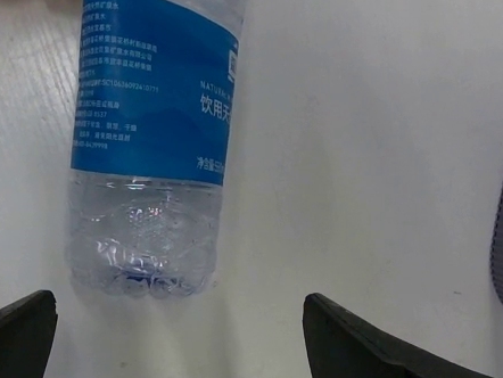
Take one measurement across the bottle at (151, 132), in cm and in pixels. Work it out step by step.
Physical size ≈ 6.0 cm
Edge pixels: (75, 127), (227, 138)
Size in pixels = √((227 − 75)² + (138 − 127)²) = 152 px
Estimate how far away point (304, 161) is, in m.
0.235
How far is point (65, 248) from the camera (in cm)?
21.0
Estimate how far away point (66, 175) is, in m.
0.205
